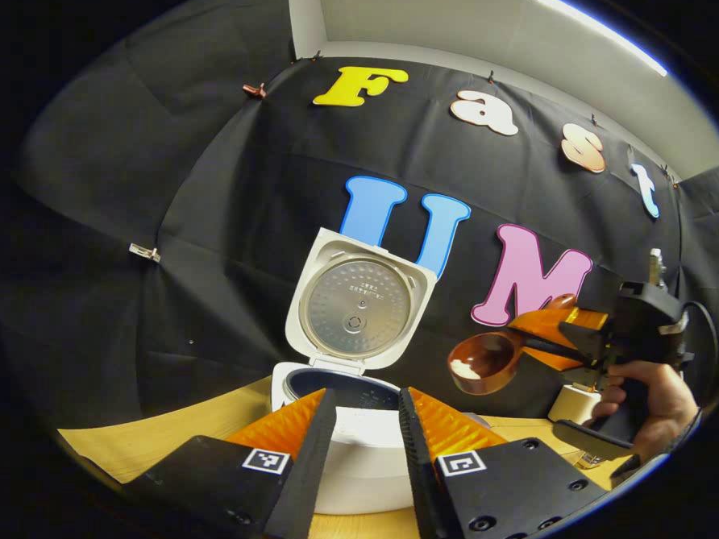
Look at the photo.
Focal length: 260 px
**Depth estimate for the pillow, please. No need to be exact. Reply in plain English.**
I can't tell, because I don't see any pillow.

